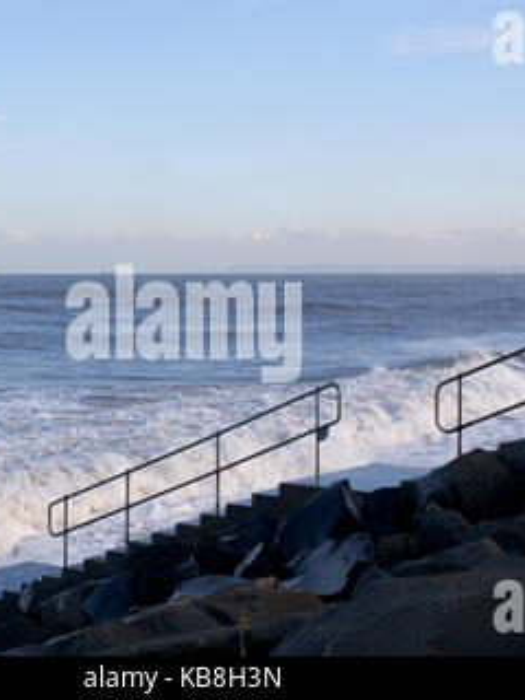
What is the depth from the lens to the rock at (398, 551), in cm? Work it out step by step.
Edges: (372, 554), (419, 543)
Real size across the line of sight ≈ 36.1 cm
Size in pixels = √((419 - 372)² + (554 - 543)²) = 48 px
Focal length ≈ 1010 px
Depth = focal length · real size / size in pixels = 1010 · 36.1 / 48 = 759.6 cm
